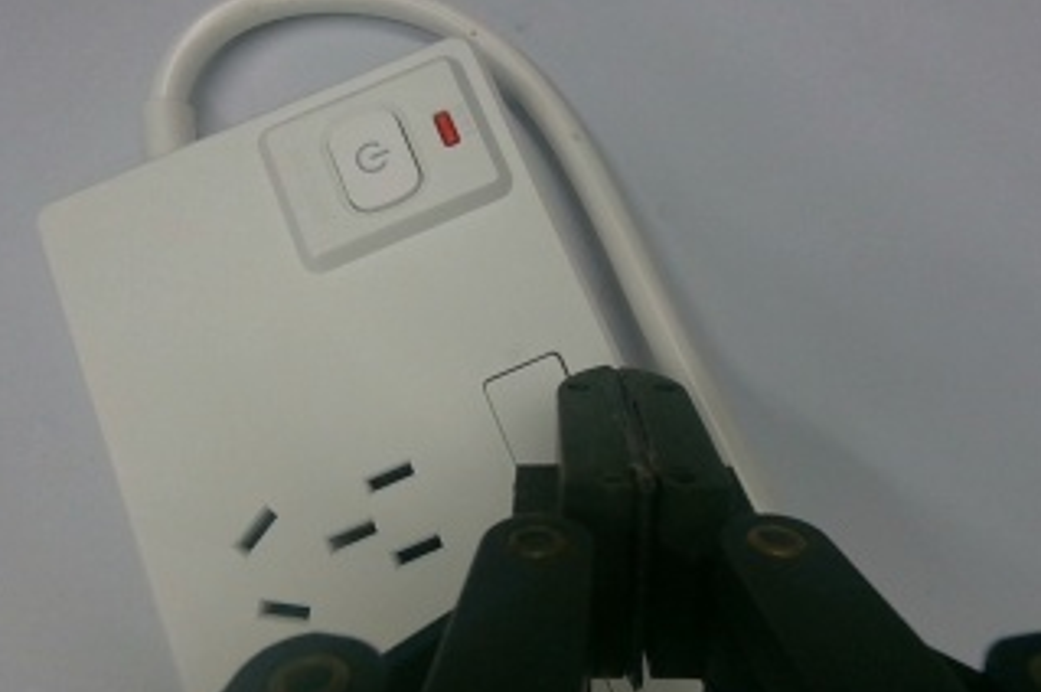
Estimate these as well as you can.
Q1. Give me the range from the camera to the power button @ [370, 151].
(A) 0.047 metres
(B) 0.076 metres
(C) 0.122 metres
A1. (C) 0.122 metres

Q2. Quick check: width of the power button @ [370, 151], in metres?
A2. 0.012 metres

